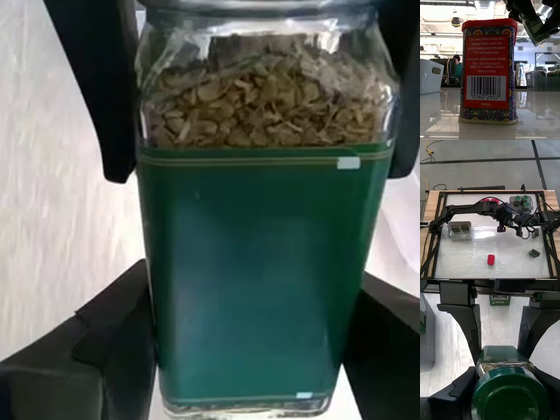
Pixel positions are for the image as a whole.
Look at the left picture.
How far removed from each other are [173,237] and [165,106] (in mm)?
24

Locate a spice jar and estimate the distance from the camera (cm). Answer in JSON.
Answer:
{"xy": [260, 232], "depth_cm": 7.8}

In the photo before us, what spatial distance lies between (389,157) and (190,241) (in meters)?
0.039

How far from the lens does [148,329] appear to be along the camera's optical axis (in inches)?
3.44

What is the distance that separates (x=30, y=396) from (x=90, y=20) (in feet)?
0.197

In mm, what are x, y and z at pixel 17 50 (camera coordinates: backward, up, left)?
(-403, 153, 185)

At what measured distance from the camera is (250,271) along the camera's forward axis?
8.2 centimetres

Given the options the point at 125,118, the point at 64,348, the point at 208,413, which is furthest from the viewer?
the point at 208,413

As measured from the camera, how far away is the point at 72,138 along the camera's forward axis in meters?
0.353

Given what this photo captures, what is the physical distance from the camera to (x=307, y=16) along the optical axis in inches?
2.59

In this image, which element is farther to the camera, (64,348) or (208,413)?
(208,413)

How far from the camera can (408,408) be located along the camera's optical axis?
0.231 ft

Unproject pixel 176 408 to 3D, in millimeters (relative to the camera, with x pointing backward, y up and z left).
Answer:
(-101, -47, 8)

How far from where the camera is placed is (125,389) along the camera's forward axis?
74 millimetres

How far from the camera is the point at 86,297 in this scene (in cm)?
28.3

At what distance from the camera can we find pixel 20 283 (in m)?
0.286

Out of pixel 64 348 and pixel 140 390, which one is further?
pixel 140 390

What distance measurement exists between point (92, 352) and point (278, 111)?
0.153 ft
